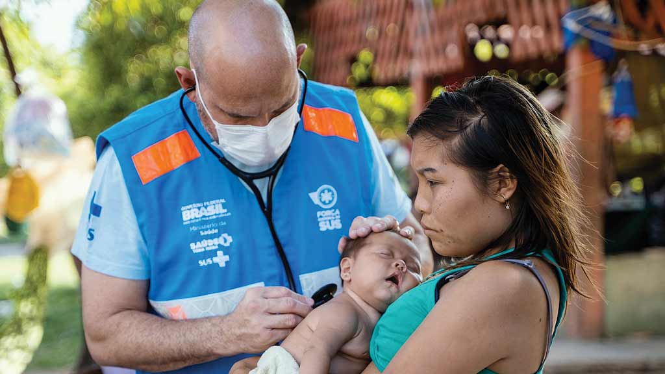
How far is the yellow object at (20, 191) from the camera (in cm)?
412.1
